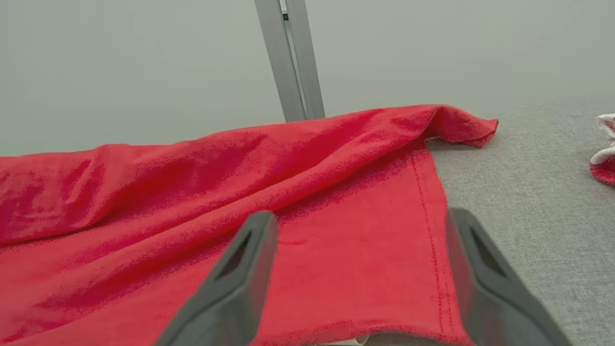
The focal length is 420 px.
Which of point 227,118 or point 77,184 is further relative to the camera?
point 227,118

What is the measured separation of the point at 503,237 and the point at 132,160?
0.895ft

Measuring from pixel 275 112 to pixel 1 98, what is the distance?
0.535 meters

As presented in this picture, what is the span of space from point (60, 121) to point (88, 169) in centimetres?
61.0

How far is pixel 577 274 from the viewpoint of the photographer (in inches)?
8.61

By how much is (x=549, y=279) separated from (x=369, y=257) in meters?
0.102

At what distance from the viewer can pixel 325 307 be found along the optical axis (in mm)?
226

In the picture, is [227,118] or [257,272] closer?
[257,272]

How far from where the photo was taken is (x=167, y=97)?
0.796m

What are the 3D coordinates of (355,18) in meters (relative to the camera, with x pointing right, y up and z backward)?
(0.076, 0.245, -0.671)

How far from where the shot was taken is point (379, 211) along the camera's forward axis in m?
0.293

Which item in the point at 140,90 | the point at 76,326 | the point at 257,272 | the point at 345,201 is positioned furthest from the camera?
the point at 140,90

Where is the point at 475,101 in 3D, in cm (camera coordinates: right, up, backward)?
(28.6, 12.3, -70.6)

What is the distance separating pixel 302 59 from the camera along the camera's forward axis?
0.719 meters

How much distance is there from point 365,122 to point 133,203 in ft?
0.640

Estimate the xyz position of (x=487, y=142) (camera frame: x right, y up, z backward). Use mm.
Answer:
(156, 27, -355)

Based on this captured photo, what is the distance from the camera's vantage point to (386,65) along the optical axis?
2.306ft

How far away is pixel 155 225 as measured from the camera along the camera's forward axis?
312 mm

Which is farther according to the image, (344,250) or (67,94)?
(67,94)

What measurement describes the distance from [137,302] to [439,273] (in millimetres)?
180

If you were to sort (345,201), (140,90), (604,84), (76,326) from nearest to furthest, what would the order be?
(76,326) < (345,201) < (604,84) < (140,90)

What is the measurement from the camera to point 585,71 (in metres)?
0.653

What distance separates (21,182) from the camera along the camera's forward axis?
1.088 feet
